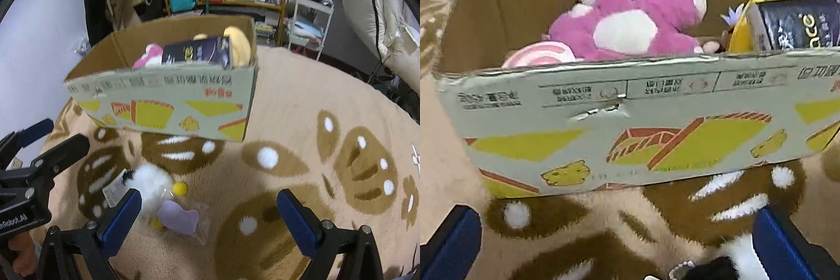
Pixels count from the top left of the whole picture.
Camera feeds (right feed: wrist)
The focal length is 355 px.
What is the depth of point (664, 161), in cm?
20.0
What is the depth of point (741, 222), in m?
0.215
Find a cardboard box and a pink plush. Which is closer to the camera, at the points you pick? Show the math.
Cardboard box: pixel (651, 125), depth ≈ 16.9 cm
Pink plush: pixel (623, 23), depth ≈ 23.9 cm
Comparison: 16.9 < 23.9
Answer: cardboard box
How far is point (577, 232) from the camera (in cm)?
20.6
